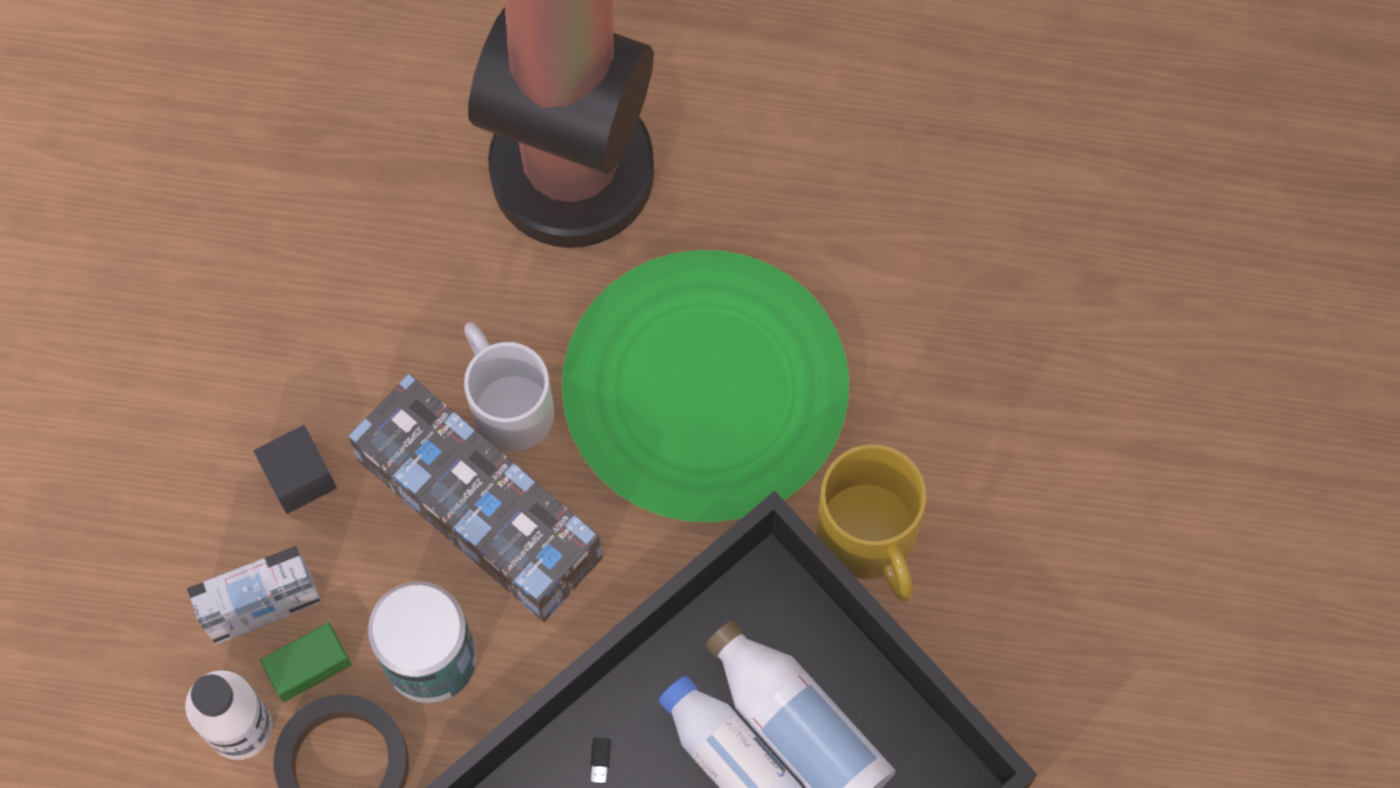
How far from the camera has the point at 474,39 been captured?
2.27 m

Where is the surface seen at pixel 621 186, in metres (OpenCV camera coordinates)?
(-0.066, -0.173, 2.191)

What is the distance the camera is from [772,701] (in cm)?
202.5

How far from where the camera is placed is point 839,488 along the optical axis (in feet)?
6.97

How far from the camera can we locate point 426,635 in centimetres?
199.3

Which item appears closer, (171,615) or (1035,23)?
(171,615)

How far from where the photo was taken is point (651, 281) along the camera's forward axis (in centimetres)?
218.7

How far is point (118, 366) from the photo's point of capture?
7.150 feet

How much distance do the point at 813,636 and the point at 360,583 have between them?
1.209 ft

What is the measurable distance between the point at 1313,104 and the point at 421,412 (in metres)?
0.81

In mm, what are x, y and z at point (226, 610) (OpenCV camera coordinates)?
(-368, 168, 2038)

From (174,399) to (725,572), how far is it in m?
0.48

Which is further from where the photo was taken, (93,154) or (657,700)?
(93,154)

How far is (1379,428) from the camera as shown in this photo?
215.8cm

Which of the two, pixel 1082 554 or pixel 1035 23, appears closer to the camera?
pixel 1082 554

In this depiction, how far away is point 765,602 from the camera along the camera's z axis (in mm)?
2110

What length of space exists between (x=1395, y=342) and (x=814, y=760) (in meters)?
0.61
